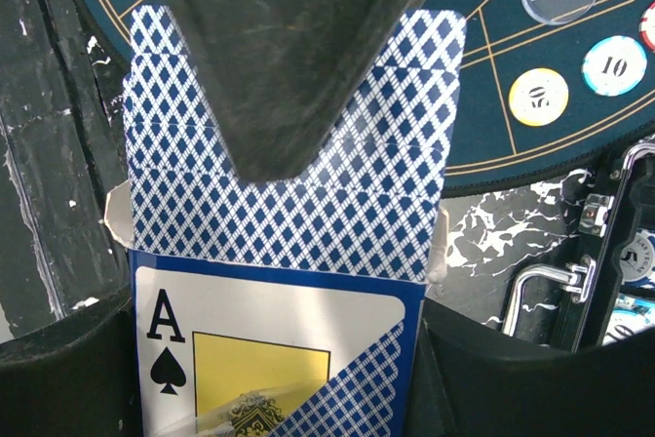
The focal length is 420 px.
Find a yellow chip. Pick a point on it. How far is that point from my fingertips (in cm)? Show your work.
Where the fingertips would meet: at (267, 268), depth: about 14.9 cm
Yellow chip: at (537, 98), depth: about 30.2 cm
Ahead = object depth - fingertip depth = 30.2 - 14.9 = 15.3 cm
Right of the fingertips: about 19.3 cm
Down from the fingertips: about -10.3 cm
Total distance = sqrt(ahead^2 + right^2 + down^2) = sqrt(15.3^2 + 19.3^2 + (-10.3)^2) = 26.7 cm
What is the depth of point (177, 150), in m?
0.084
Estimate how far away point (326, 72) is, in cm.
6.6
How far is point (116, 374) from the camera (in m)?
0.087
